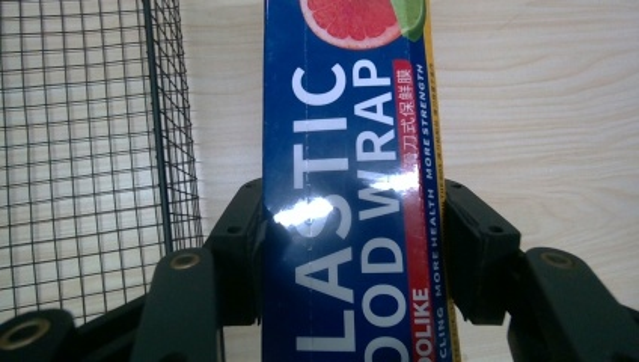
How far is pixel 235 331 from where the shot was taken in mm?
220

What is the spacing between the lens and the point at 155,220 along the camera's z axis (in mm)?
222

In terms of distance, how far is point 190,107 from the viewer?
0.234 m

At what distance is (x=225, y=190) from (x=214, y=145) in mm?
33

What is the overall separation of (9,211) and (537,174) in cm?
38.1

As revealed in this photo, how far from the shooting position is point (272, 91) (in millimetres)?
89

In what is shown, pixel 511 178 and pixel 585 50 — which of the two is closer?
pixel 511 178

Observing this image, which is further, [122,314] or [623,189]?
[623,189]

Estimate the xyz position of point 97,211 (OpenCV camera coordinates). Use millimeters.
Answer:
(-149, 21, 218)

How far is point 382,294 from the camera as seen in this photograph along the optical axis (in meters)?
0.078

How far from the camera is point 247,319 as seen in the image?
0.076 metres

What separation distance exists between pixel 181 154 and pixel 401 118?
0.186 meters

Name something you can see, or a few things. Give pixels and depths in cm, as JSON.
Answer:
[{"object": "box", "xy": [350, 180], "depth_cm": 8.3}]

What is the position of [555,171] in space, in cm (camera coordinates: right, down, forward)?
(19.1, -0.8, 26.4)

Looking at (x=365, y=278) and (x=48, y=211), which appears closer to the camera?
(x=365, y=278)

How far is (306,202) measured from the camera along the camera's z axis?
0.083m

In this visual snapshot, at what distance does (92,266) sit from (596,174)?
1.270 ft

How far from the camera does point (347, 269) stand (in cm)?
7.9
